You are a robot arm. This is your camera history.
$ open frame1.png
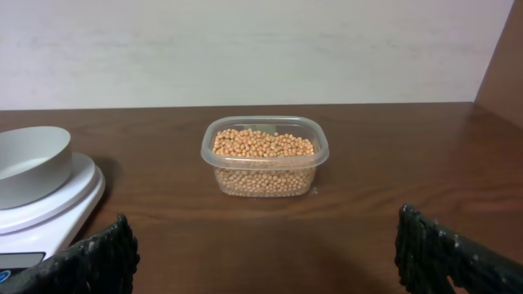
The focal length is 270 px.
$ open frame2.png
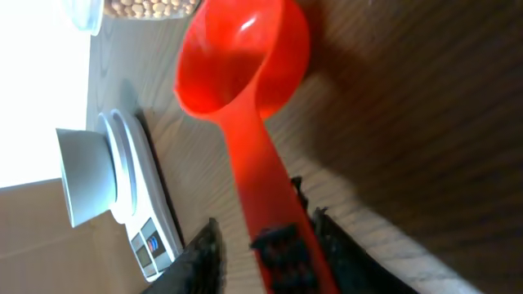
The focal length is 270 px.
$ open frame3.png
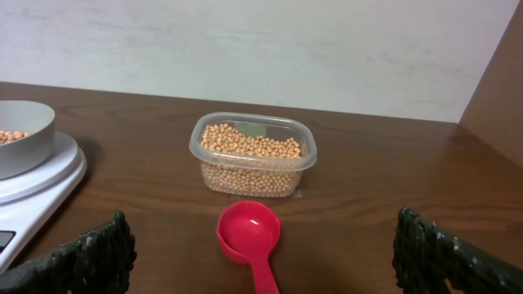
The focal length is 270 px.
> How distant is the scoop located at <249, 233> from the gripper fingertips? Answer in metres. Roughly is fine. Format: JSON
{"estimate_m": 0.20}
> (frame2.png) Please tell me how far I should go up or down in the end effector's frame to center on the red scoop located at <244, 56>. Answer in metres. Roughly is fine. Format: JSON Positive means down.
{"down_m": -0.06}
